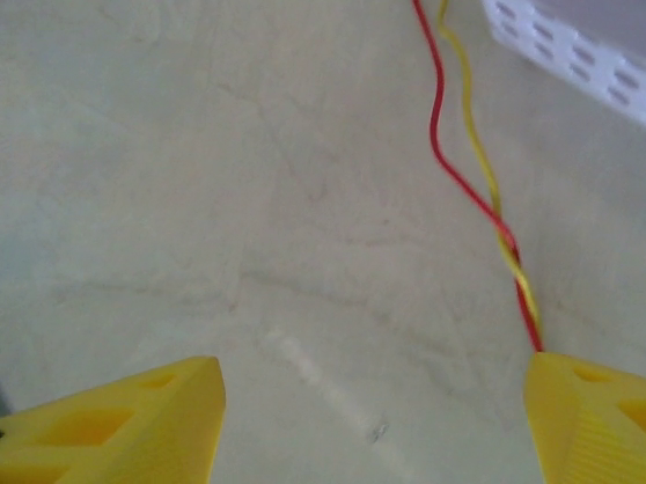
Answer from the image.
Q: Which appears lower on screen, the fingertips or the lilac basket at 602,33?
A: the fingertips
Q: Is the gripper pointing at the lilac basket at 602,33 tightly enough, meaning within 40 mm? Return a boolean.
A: false
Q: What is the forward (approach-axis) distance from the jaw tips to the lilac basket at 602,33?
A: ~38 mm
